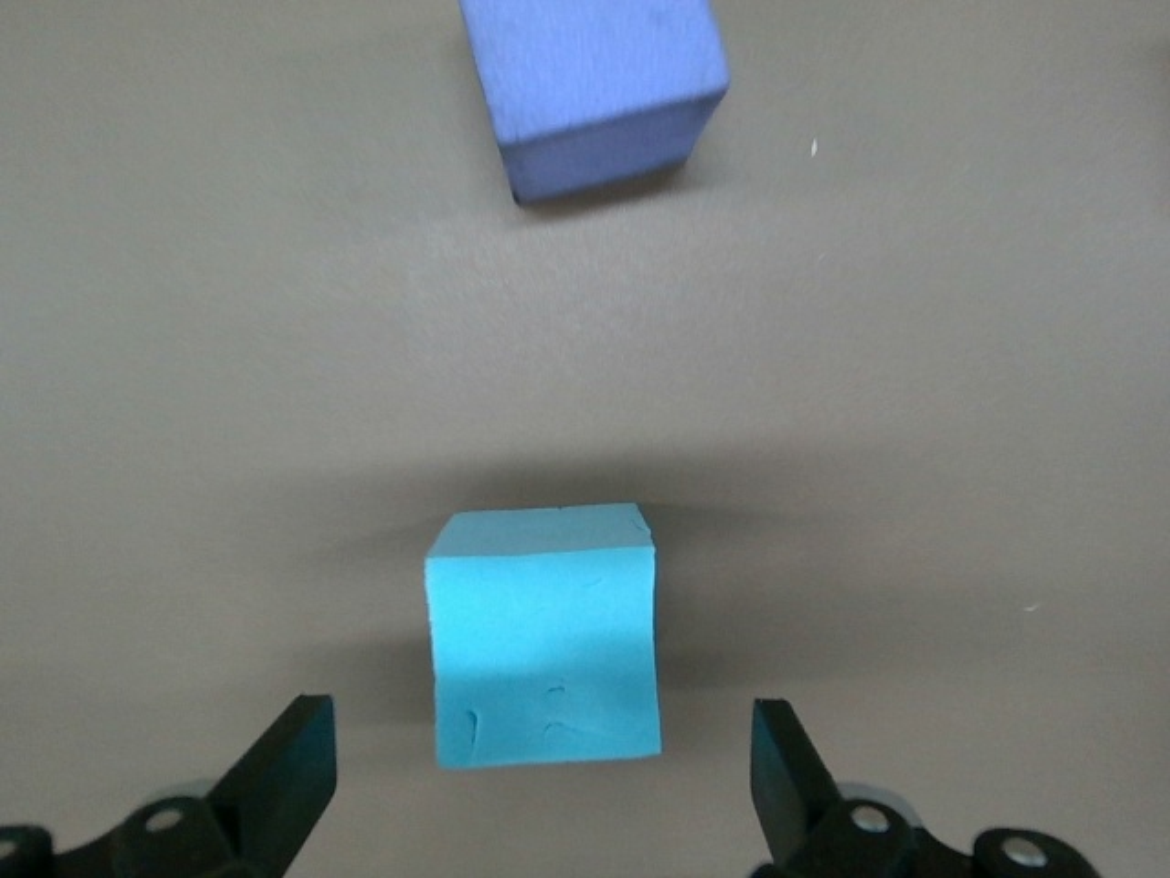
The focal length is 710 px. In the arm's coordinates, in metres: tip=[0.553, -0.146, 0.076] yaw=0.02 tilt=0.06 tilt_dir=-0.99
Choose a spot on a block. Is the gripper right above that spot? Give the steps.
Block: at (545, 631)
Going straight down, the gripper lands at: (548, 671)
Offset right in the picture ~ -0.001 m
Offset up in the picture ~ 0.011 m
Picture right, in the arm's axes = (cos(yaw), sin(yaw)) = (cos(0.02), sin(0.02)) = (1.000, 0.020)
Picture up, in the arm's axes = (-sin(yaw), cos(yaw)) = (-0.020, 1.000)
Move = offset right * picture right + offset up * picture up = -0.001 * (1.000, 0.020) + 0.011 * (-0.020, 1.000) = (-0.001, 0.011) m
Goal = tip + move = (0.553, -0.146) + (-0.001, 0.011) = (0.552, -0.135) m
Distance to move = sqrt((-0.001)**2 + 0.011**2) = 0.011 m
Lined up (within 0.02 m)? 0.011 < 0.02, so yes
